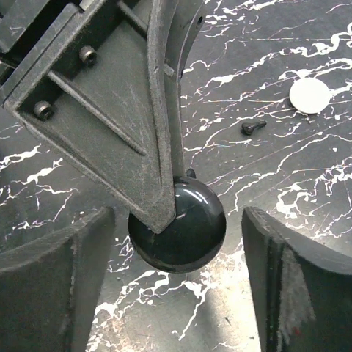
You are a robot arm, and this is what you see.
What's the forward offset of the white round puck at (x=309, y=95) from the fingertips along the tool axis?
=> ~23.0cm
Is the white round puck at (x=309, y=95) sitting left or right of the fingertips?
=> right
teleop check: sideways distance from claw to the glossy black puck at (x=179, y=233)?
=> right: 0.1cm
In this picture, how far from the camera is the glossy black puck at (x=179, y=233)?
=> ~13.3cm
